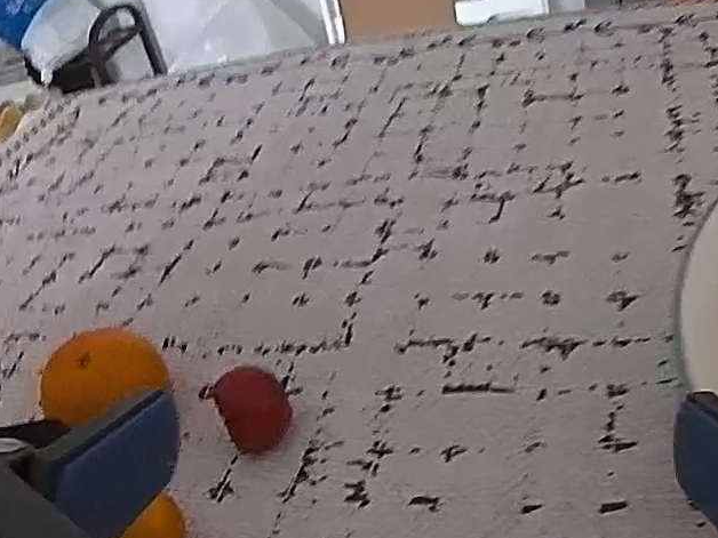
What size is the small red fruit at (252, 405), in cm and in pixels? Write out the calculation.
Actual size ~ 2.6 cm
Edges: (231, 370), (276, 444)
Size in pixels = sqrt((276 - 231)**2 + (444 - 370)**2) = 87 px
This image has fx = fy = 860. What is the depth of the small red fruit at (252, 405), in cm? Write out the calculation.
Distance from the camera = focal length * actual size / size in pixels = 860 * 2.6 / 87 = 25.7 cm
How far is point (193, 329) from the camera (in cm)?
29.6
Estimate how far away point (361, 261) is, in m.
0.309
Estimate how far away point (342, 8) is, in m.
1.757
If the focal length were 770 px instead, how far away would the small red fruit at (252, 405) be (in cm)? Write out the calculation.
Distance from the camera = focal length * actual size / size in pixels = 770 * 2.6 / 87 = 23.0 cm
